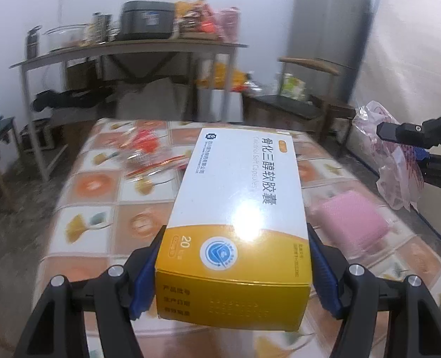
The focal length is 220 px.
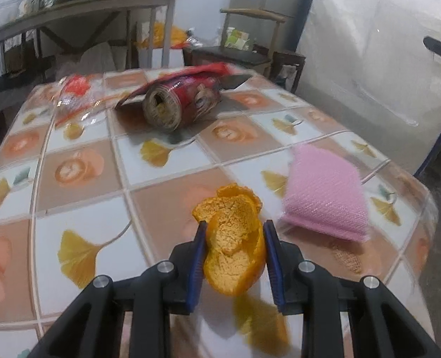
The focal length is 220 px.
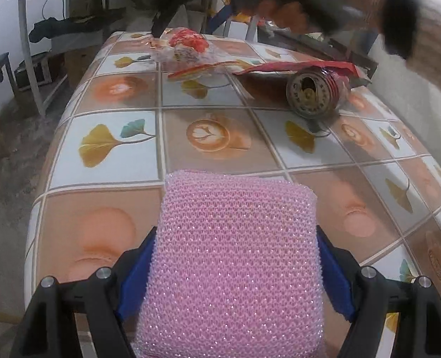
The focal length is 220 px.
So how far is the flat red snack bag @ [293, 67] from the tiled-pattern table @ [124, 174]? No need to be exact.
21 cm
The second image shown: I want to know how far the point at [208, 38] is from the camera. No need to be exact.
197 cm
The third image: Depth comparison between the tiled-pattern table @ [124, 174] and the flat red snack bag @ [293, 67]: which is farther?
the flat red snack bag
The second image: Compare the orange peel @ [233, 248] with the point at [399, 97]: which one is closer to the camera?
the orange peel @ [233, 248]
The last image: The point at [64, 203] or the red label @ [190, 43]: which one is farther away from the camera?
the red label @ [190, 43]
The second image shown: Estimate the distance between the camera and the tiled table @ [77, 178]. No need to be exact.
19 cm
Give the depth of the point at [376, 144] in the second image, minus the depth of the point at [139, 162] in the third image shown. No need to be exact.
110 cm
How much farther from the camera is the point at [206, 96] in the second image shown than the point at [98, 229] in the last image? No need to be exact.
14 cm
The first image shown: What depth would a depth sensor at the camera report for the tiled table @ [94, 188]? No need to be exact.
32 cm
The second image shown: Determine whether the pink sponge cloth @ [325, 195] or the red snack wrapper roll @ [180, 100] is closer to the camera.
the pink sponge cloth
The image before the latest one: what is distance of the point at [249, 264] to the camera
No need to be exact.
10 cm
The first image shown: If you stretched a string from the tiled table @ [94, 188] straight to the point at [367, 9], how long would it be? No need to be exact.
249 cm
